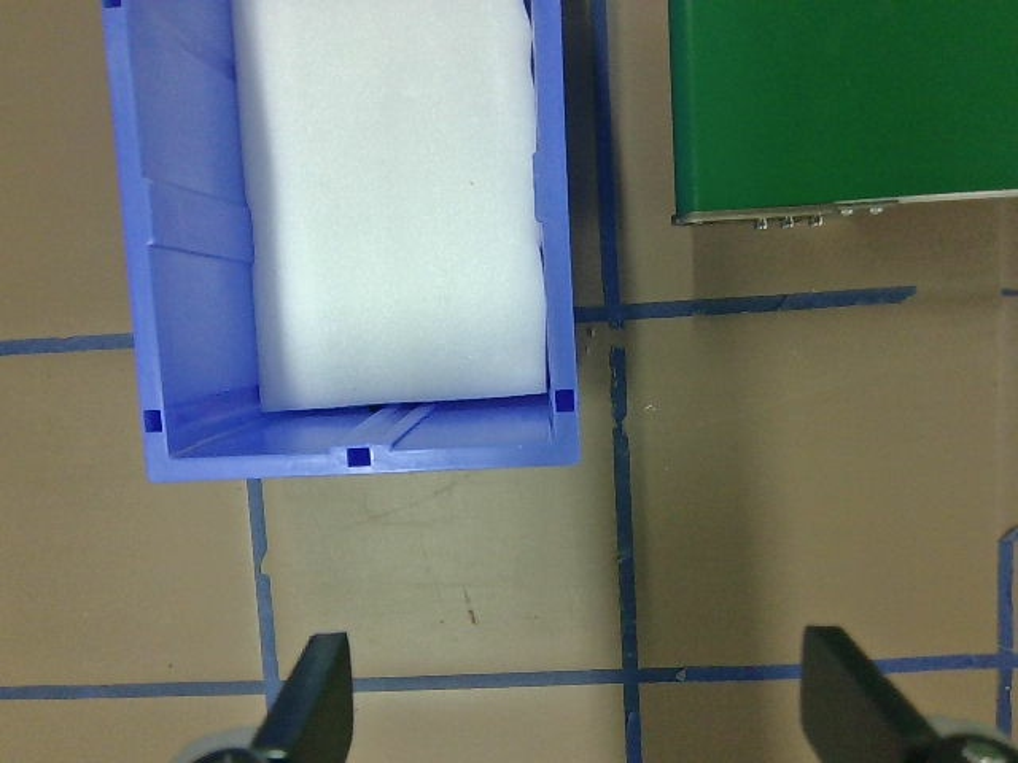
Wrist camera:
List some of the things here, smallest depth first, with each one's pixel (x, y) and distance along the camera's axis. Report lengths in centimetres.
1. blue plastic bin: [186, 216]; 36.2 cm
2. white foam sheet: [388, 145]; 42.4 cm

